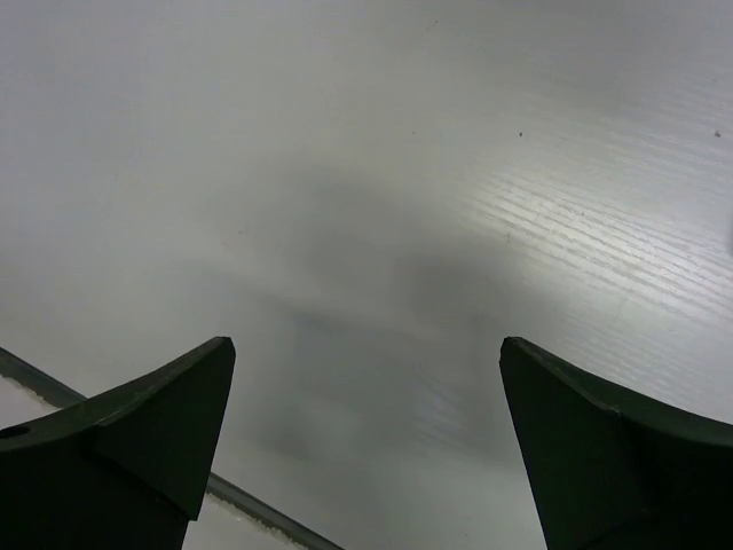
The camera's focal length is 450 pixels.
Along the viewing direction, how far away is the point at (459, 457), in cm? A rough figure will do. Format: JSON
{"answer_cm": 20}
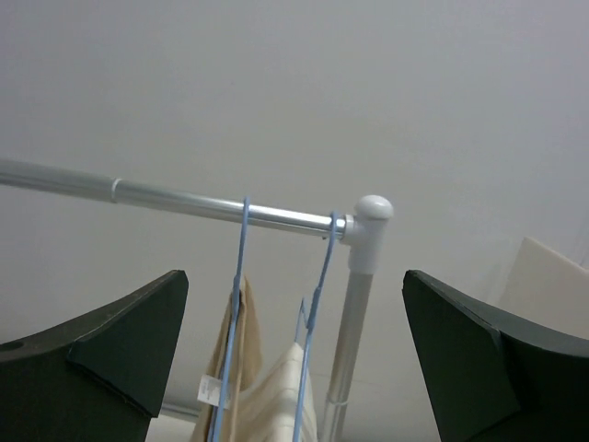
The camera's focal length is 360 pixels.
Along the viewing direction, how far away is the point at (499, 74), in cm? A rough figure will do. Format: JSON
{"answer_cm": 59}
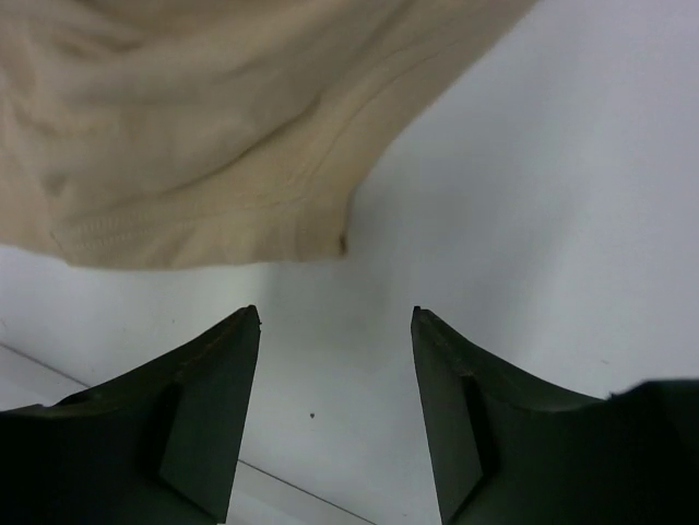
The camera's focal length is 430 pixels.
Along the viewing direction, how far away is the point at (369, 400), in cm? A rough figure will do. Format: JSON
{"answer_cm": 22}
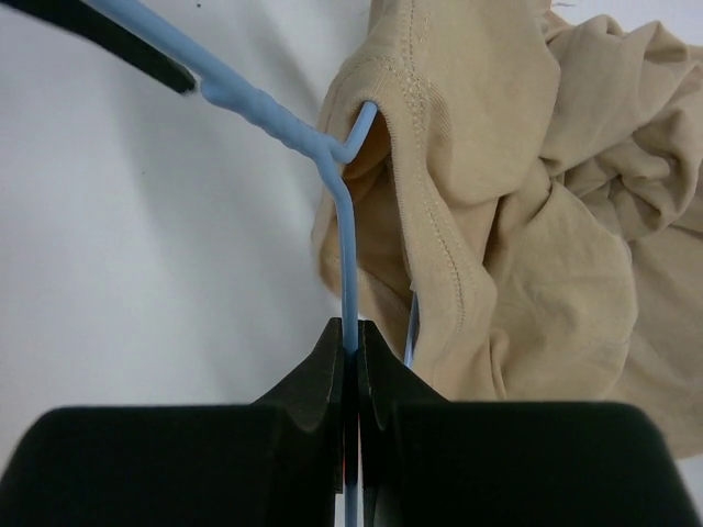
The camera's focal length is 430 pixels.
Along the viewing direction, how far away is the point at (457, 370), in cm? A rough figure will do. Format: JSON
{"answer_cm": 23}
